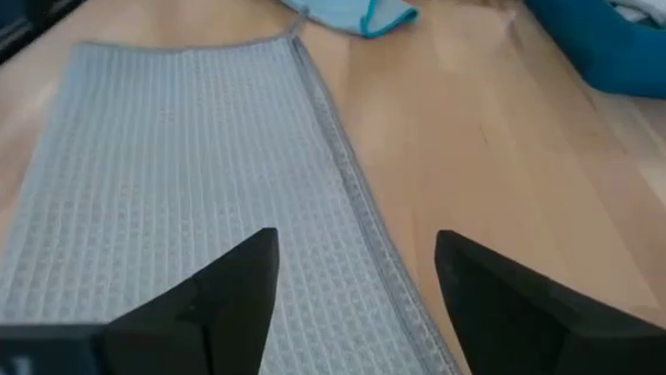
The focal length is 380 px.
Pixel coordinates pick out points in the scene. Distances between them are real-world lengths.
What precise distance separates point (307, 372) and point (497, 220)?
0.506ft

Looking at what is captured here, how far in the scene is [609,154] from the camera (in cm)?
31.5

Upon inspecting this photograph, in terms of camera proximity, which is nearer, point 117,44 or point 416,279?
point 416,279

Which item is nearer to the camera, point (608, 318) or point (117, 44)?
point (608, 318)

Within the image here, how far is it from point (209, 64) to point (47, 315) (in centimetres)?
23.4

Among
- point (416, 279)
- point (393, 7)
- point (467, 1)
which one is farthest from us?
point (467, 1)

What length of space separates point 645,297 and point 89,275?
30.5 centimetres

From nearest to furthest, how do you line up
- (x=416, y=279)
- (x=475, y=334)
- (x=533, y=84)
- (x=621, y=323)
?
(x=621, y=323)
(x=475, y=334)
(x=416, y=279)
(x=533, y=84)

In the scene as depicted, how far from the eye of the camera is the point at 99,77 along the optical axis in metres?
0.305

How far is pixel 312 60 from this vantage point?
36.1 cm

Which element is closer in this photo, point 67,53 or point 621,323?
point 621,323

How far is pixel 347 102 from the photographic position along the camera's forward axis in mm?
322

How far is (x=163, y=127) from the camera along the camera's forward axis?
0.895 feet

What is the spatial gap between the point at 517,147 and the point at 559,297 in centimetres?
26.3

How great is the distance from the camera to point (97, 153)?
24.8 cm

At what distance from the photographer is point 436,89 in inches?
13.85

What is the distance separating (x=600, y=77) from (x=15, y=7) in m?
0.486

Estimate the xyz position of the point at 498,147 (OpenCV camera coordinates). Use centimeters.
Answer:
(13.0, -3.2, 30.4)

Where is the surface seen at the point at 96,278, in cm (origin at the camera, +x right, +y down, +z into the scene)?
(-11.9, 4.6, 19.0)

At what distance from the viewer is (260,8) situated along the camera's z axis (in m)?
0.426

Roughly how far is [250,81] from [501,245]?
0.231 meters

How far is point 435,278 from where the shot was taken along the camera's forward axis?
21.4 cm

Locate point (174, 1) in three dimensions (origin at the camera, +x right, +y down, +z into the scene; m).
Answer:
(-0.174, -0.203, 0.415)
